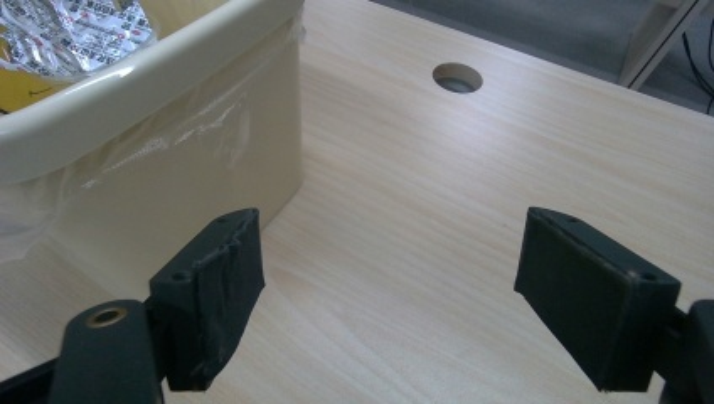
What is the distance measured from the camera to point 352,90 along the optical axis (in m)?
0.344

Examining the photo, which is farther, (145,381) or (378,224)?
(378,224)

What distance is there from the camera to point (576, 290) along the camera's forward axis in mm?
75

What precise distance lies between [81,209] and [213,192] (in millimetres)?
60

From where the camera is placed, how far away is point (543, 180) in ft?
0.953

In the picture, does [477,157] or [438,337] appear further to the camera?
[477,157]

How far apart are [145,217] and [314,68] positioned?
0.253 metres

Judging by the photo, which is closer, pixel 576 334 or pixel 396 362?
pixel 576 334

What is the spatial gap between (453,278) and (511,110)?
0.609ft

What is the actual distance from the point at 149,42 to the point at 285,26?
0.302 feet

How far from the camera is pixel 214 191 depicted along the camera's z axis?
0.183 meters

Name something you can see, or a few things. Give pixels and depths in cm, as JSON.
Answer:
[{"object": "printed silver wrapper", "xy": [76, 29], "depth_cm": 20.2}]

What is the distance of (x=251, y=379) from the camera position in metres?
0.199

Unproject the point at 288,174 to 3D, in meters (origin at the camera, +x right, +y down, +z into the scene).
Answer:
(-0.045, -0.019, 0.246)

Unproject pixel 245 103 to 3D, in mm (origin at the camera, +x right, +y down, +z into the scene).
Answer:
(-50, -45, 166)

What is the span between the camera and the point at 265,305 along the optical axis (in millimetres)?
222

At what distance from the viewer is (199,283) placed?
65mm

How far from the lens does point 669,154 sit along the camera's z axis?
1.037ft
